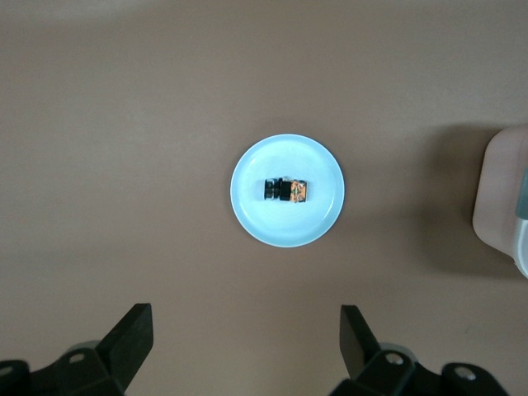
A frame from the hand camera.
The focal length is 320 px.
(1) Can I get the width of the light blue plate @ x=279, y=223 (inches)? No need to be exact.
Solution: That'd be about 7 in.
